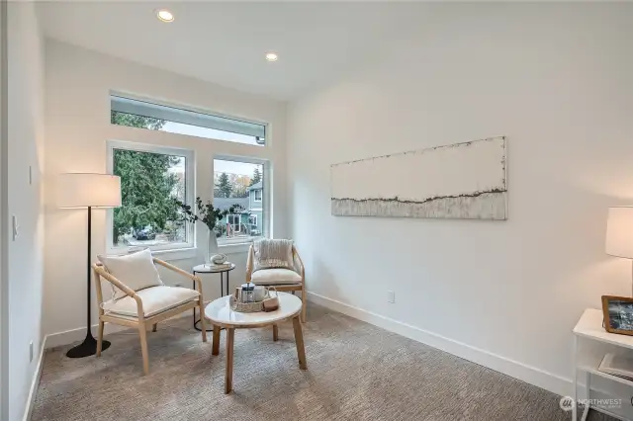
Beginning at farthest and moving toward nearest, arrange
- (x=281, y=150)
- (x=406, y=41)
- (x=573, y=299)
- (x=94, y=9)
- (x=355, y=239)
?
(x=281, y=150) > (x=355, y=239) > (x=406, y=41) > (x=94, y=9) > (x=573, y=299)

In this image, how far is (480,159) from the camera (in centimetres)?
243

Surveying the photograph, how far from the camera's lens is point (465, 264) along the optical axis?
101 inches

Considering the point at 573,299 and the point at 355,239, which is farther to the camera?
the point at 355,239

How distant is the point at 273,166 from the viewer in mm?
4492

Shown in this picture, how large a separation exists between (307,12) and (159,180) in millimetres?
2397

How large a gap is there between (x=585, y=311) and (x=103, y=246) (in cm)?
399

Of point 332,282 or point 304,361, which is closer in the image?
point 304,361

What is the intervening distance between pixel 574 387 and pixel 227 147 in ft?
12.9

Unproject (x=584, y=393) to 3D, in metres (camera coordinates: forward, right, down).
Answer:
(1.97, 1.69, 1.16)

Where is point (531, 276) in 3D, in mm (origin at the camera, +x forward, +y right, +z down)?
(2201, 1518, 464)

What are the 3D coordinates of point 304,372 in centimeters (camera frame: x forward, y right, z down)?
(235, -9, 122)

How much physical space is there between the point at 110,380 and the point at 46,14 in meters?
2.89

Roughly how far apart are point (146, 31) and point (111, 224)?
1.91 metres

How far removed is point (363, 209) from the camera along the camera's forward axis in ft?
11.1

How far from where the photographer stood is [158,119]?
3.59m

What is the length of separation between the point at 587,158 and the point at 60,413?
11.9ft

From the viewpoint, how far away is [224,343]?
9.37ft

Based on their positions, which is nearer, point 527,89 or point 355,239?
point 527,89

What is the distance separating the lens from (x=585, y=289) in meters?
1.98

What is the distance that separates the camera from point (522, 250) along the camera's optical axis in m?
2.24

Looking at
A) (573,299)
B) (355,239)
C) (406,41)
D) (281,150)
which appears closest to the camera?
(573,299)

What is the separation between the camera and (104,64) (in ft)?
10.3
